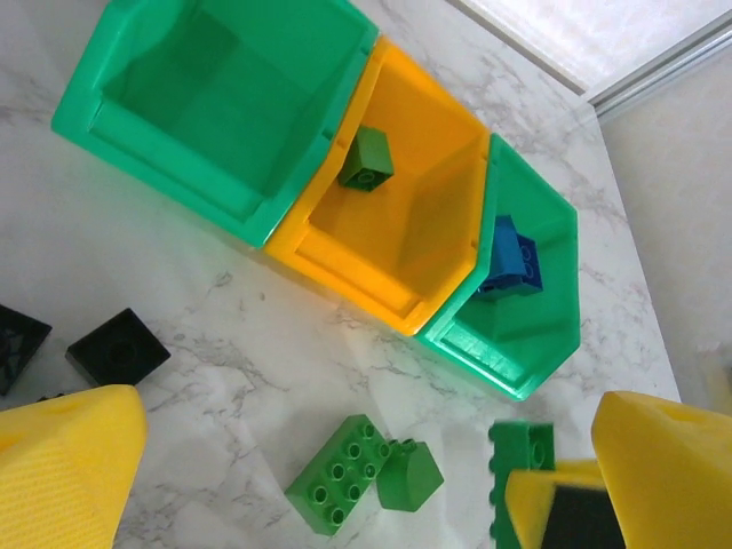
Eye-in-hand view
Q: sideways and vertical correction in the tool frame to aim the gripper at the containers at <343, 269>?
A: 0.017 meters to the left and 0.064 meters down
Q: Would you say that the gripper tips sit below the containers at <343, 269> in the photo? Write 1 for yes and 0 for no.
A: 1
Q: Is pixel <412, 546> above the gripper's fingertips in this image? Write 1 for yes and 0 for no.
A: 0
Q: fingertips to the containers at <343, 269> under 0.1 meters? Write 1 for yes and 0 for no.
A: 0
